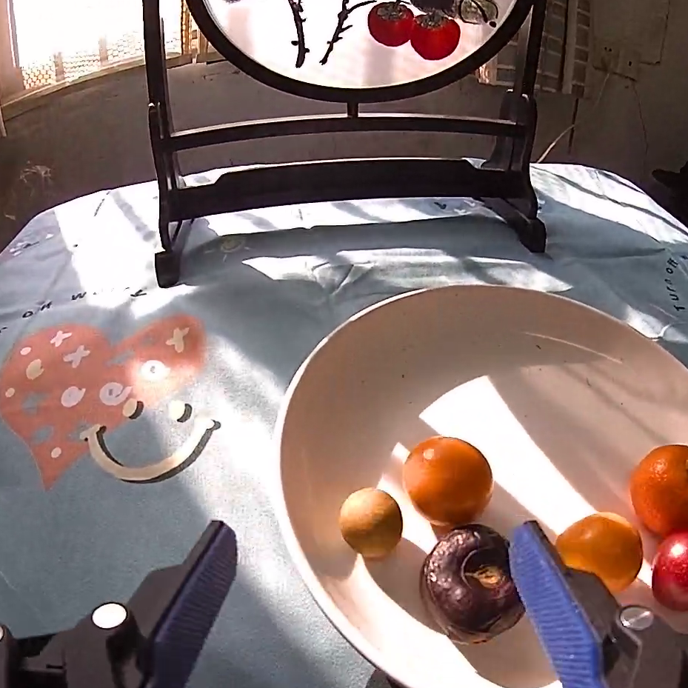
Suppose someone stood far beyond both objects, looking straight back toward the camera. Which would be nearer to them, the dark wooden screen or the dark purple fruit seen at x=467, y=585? the dark wooden screen
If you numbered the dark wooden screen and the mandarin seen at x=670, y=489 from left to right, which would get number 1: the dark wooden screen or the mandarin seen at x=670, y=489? the dark wooden screen
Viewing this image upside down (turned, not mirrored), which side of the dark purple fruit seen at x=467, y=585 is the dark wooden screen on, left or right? right
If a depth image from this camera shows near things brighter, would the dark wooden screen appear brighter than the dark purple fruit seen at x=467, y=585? no
